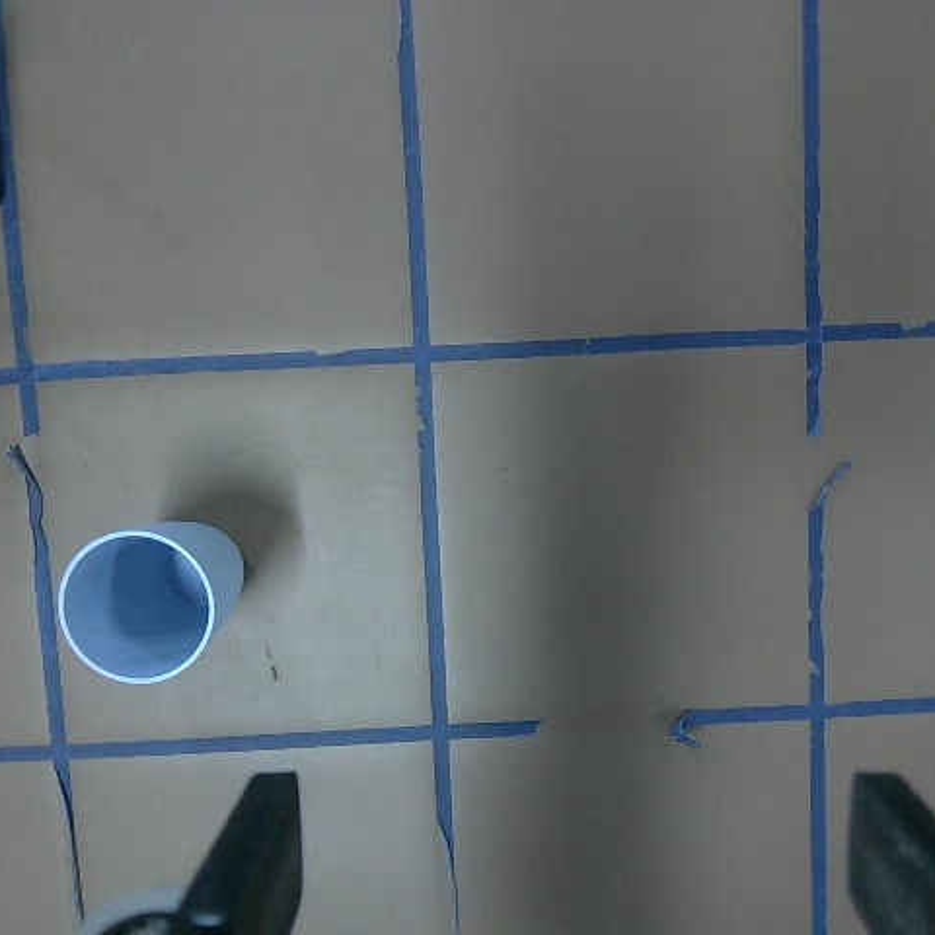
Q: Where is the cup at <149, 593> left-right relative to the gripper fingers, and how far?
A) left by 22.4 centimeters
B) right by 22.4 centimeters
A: A
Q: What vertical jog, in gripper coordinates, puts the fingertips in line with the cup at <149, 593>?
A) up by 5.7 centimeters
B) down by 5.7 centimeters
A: B
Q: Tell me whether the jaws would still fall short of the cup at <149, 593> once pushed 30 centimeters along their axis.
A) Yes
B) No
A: A
